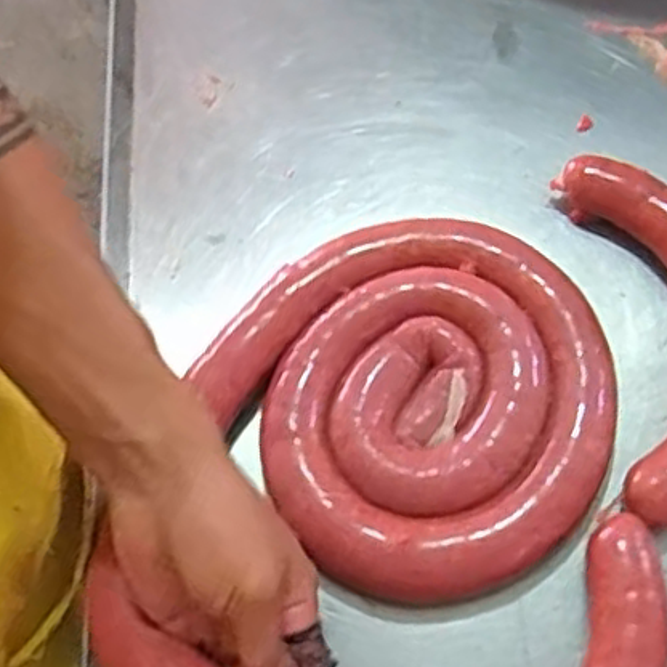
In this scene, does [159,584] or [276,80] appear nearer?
[159,584]

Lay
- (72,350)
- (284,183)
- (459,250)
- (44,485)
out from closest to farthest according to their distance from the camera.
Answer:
(72,350) < (44,485) < (459,250) < (284,183)

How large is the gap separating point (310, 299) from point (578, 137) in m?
0.23

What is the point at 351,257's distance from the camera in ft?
1.86

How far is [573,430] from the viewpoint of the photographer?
50.0 cm

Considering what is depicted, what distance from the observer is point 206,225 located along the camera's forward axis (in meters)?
0.62

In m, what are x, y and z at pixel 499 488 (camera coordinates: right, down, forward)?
(0.090, 0.082, 0.498)

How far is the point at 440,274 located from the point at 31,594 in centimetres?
27.6

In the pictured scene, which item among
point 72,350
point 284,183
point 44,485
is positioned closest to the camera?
point 72,350

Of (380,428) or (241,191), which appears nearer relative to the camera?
(380,428)

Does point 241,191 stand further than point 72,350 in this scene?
Yes

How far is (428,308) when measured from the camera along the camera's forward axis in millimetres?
546

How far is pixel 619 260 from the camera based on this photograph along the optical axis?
1.911 feet

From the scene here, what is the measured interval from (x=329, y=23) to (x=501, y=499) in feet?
1.31

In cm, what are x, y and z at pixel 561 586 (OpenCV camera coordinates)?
(12.5, 13.6, 50.4)

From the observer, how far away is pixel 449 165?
627 millimetres

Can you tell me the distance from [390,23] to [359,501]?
0.38 meters

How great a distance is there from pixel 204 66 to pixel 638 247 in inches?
13.48

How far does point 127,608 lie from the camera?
476 millimetres

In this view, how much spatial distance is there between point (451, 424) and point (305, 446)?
81mm

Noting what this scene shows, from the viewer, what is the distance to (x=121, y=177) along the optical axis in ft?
2.08

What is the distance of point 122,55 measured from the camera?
2.232ft

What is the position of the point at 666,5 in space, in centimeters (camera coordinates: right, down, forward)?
(26.2, -25.9, 67.4)
